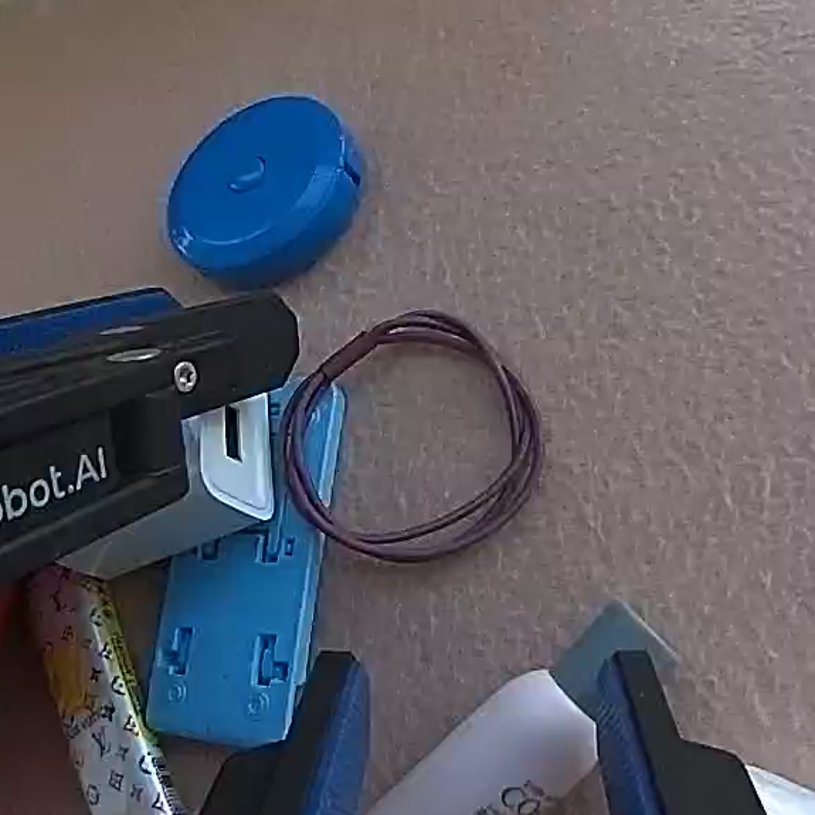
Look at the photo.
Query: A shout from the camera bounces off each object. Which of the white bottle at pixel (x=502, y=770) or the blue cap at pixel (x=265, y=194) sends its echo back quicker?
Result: The white bottle.
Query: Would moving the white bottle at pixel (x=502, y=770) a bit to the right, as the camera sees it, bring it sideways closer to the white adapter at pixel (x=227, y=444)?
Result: No.
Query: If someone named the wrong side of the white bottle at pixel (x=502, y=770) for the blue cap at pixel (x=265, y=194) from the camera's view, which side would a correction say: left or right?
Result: Left.
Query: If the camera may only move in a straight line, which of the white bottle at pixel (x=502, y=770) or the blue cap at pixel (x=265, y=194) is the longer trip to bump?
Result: The blue cap.
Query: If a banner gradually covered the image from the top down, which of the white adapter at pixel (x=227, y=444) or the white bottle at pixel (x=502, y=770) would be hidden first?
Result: The white adapter.
